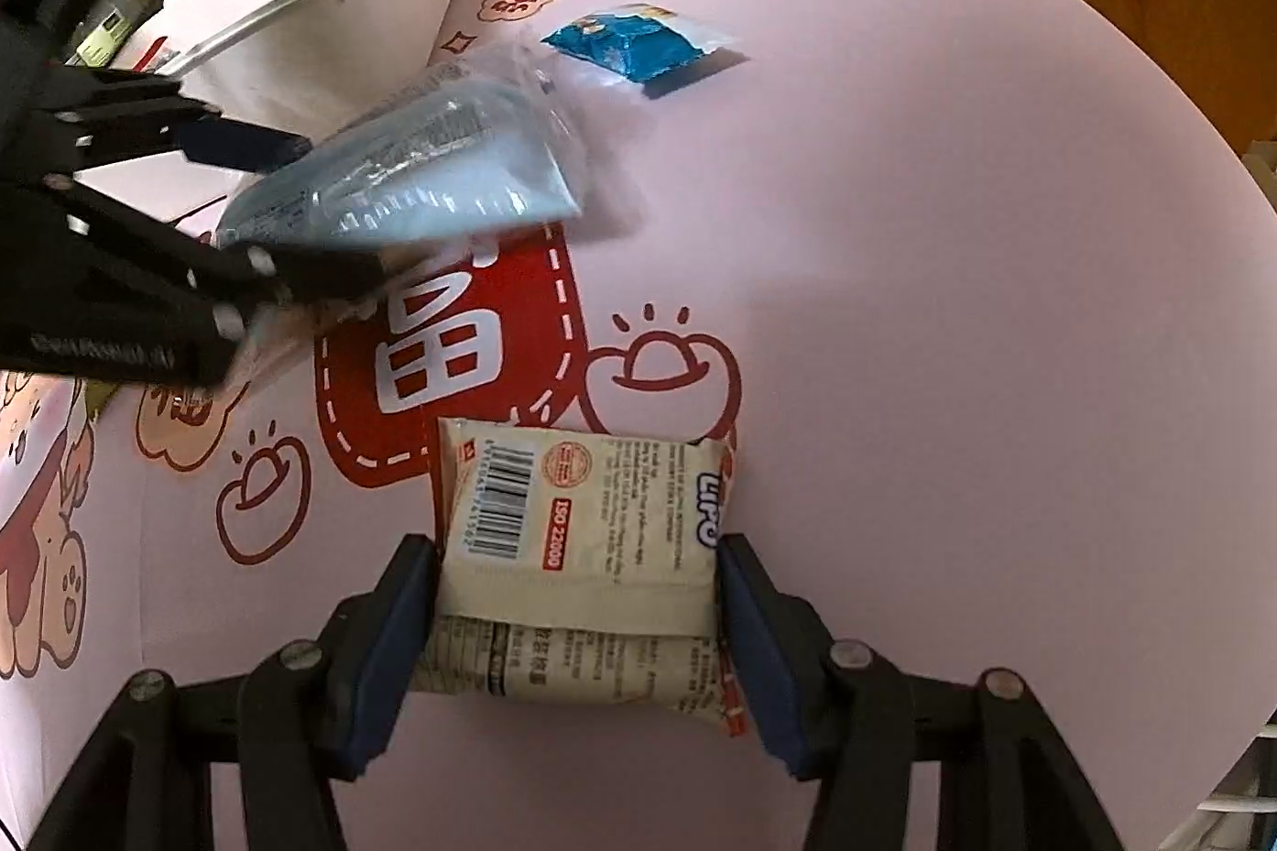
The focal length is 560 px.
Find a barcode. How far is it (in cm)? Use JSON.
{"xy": [503, 480], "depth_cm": 12.0}
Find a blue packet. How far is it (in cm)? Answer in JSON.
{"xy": [640, 42], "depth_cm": 18.5}
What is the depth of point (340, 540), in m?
0.146
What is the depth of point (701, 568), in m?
0.109
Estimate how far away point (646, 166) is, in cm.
18.0
